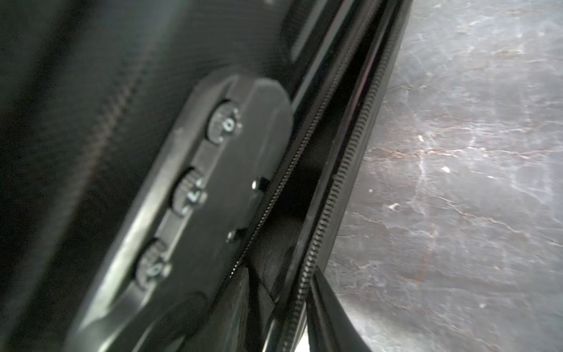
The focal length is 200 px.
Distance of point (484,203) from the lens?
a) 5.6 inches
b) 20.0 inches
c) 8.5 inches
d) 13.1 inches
a
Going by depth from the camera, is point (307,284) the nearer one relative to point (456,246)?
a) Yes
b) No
a
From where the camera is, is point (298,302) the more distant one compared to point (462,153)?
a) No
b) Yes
a
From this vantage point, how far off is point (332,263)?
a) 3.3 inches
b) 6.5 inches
b
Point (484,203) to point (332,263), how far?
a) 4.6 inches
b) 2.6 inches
a
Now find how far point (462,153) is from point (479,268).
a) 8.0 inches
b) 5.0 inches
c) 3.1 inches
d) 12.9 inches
c
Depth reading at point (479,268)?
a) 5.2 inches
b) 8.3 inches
a
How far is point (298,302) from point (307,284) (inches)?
0.3 inches
